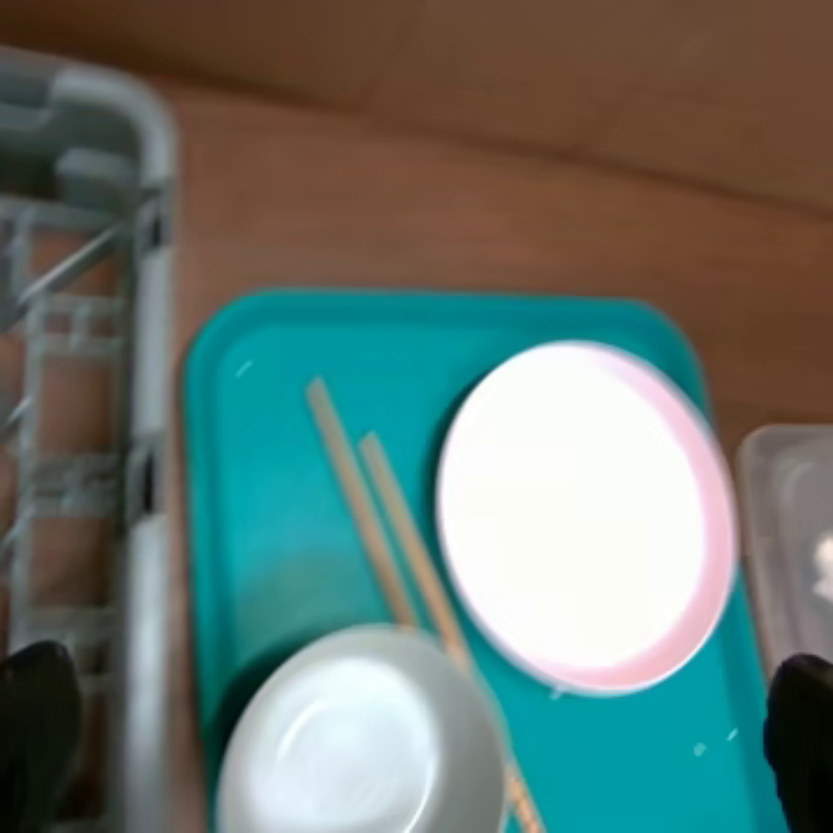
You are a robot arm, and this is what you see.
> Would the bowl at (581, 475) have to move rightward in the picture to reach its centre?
No
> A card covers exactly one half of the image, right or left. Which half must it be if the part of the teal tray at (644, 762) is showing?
Left
